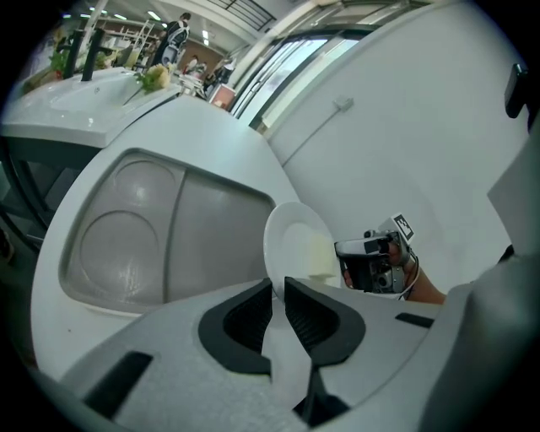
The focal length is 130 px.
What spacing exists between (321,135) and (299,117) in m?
0.232

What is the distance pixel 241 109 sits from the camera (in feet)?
6.505

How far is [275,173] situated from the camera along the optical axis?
0.616 meters

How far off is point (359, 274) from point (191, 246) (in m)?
0.297

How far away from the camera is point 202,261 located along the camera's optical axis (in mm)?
175

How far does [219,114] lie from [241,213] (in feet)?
2.661

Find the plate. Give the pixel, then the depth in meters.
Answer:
(291,244), 0.141 meters

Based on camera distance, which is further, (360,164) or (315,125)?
(315,125)

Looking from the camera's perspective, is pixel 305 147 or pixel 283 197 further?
pixel 305 147

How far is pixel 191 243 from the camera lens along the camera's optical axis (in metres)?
0.178

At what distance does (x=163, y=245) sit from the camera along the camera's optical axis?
0.477ft

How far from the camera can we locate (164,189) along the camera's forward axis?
0.185m

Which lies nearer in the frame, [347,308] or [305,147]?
[347,308]

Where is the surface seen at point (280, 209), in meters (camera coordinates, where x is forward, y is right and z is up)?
(0.139, 0.009, 0.006)

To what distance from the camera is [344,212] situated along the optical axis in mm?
505

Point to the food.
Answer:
(321, 257)

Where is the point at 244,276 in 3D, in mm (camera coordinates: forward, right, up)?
(202, -48, -104)

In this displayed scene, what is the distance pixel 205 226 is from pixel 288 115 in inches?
36.51

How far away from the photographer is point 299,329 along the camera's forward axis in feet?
0.262
